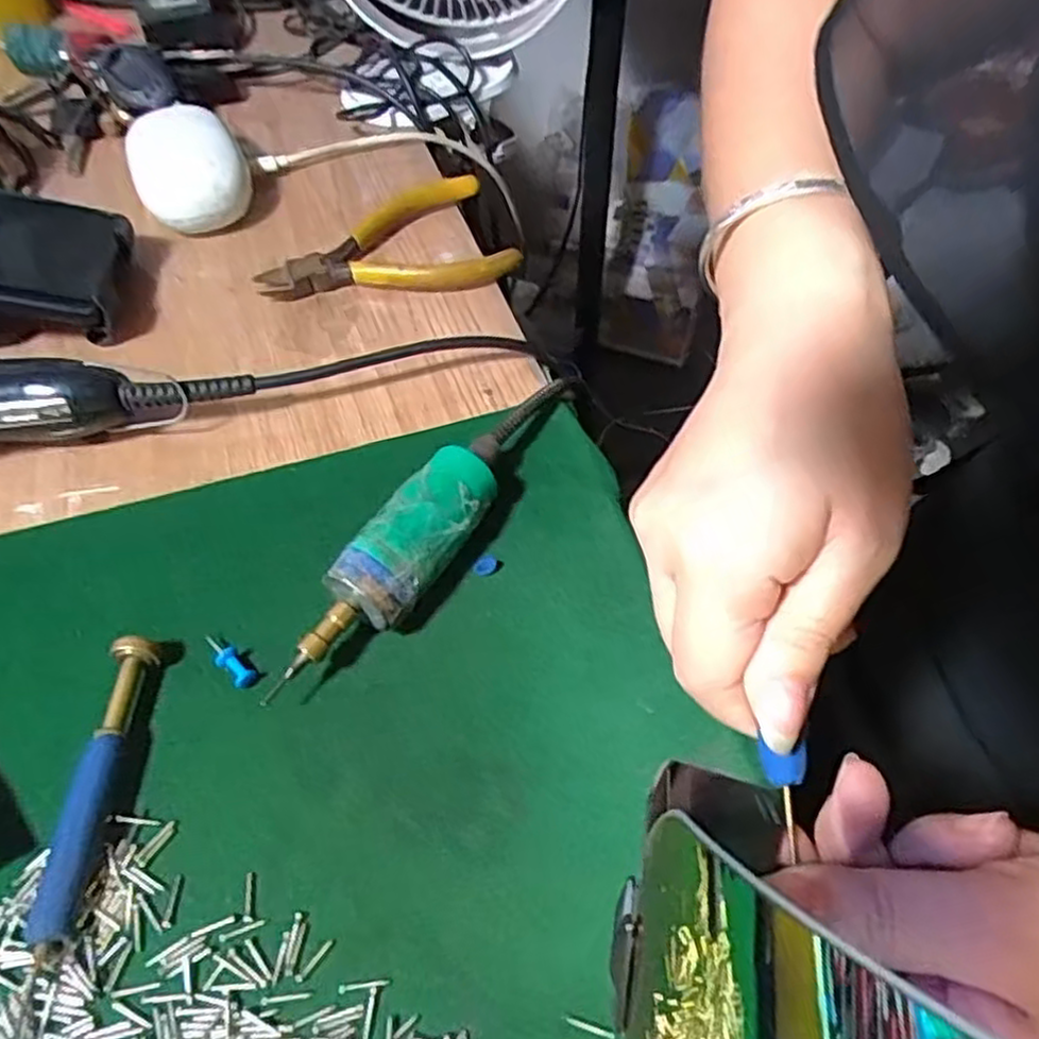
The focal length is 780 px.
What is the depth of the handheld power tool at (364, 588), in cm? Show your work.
Opposite edges: (480, 441), (268, 703)
Physical size across the view ~ 11.1 cm
Apparent size = sqrt((480 - 268)**2 + (703 - 441)**2) = 337 px
Depth = focal length * physical size / apparent size = 780 * 11.1 / 337 = 25.7 cm
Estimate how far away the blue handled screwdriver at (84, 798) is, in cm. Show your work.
Opposite edges: (140, 637), (39, 964)
Physical size across the view ~ 9.9 cm
Apparent size = sqrt((140 - 39)**2 + (964 - 637)**2) = 342 px
Depth = focal length * physical size / apparent size = 780 * 9.9 / 342 = 22.6 cm
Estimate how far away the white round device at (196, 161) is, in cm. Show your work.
Opposite edges: (188, 104), (188, 235)
Physical size across the view ~ 7.1 cm
Apparent size = 235 - 104 = 131 px
Depth = focal length * physical size / apparent size = 780 * 7.1 / 131 = 42.3 cm
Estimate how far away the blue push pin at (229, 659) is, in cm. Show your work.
Opposite edges: (209, 636), (253, 686)
Physical size across the view ~ 2.2 cm
Apparent size = sqrt((253 - 209)**2 + (686 - 636)**2) = 67 px
Depth = focal length * physical size / apparent size = 780 * 2.2 / 67 = 25.6 cm
